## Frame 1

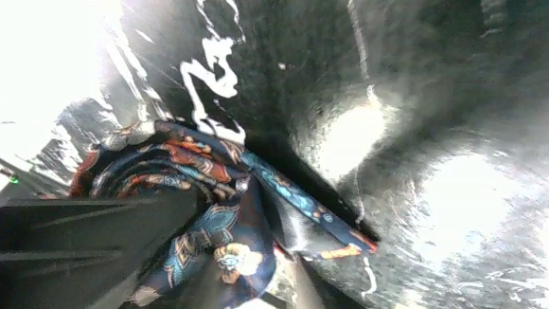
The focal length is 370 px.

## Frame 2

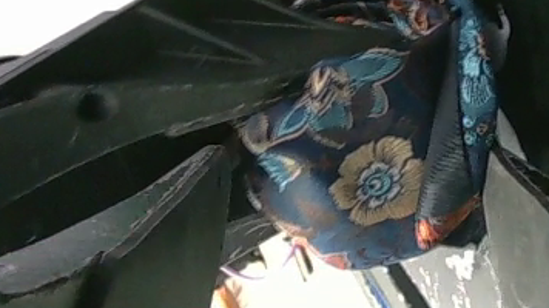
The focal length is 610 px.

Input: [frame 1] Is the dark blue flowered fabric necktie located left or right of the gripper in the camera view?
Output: Left
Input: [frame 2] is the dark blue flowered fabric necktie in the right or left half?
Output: Right
